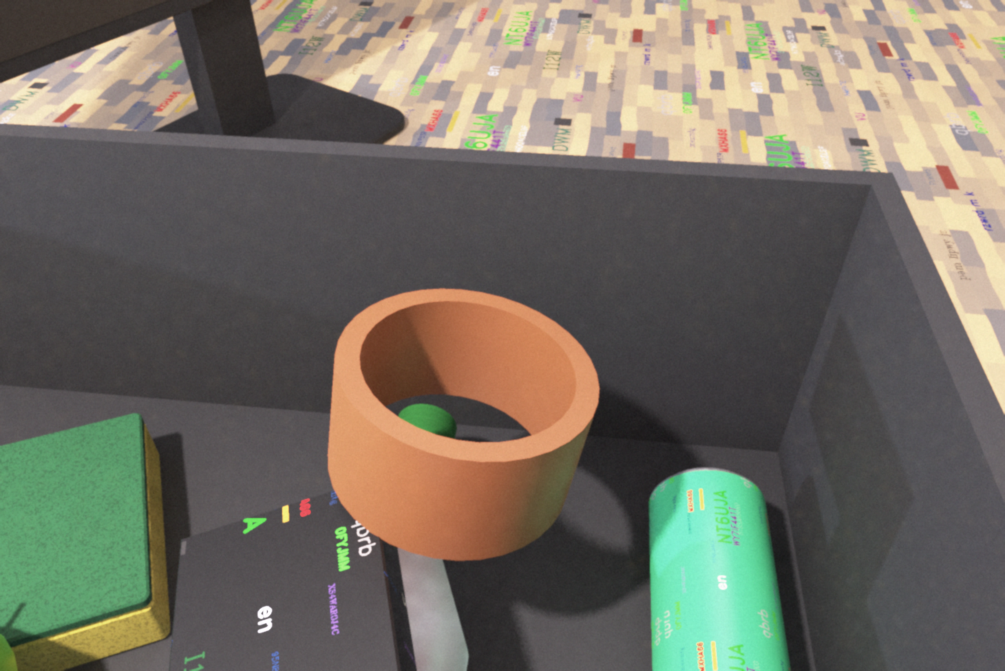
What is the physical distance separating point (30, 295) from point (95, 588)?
0.171 meters

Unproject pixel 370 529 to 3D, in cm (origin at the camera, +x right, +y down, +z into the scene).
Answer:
(-4.5, 6.6, 27.4)

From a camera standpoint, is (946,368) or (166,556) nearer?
(946,368)

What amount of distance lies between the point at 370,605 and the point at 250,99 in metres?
0.528

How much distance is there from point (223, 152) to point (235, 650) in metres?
0.206

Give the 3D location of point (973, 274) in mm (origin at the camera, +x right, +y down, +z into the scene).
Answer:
(325, -42, 555)

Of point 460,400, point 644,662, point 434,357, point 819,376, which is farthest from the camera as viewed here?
point 460,400

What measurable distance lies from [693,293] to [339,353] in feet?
0.576

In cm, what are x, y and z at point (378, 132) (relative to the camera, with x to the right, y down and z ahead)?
(-10.6, -17.4, 68.8)

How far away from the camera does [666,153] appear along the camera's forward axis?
0.679 m

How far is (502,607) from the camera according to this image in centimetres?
36.8

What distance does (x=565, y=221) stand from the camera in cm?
35.2

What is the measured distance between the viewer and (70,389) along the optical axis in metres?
0.470

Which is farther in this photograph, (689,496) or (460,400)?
(460,400)

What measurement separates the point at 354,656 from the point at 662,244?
21.1cm

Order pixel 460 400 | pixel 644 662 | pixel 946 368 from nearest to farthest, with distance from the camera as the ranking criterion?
pixel 946 368
pixel 644 662
pixel 460 400

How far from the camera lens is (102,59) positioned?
0.826 metres

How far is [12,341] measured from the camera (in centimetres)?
44.8

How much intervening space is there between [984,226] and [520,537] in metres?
0.500

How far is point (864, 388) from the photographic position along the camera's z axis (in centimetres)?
31.4

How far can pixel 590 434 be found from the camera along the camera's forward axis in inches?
17.47

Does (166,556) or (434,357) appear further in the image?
(166,556)

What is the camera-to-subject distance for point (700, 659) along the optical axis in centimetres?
29.8
